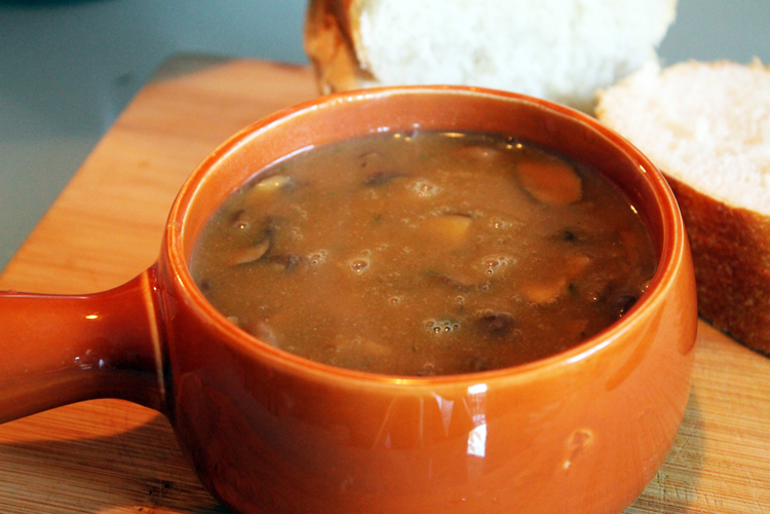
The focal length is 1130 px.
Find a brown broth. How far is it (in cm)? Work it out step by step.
Position in the image: (425, 256)
Edges: (195, 256), (651, 252)
Span in the image = sqrt((651 - 195)^2 + (256 - 252)^2) = 456 px
Actual span ≈ 11.3 cm
Distance = focal length * actual span / span in the image = 1130 * 11.3 / 456 = 28.0 cm
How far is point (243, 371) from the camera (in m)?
0.234
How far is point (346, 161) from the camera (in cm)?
31.5
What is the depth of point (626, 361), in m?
0.237
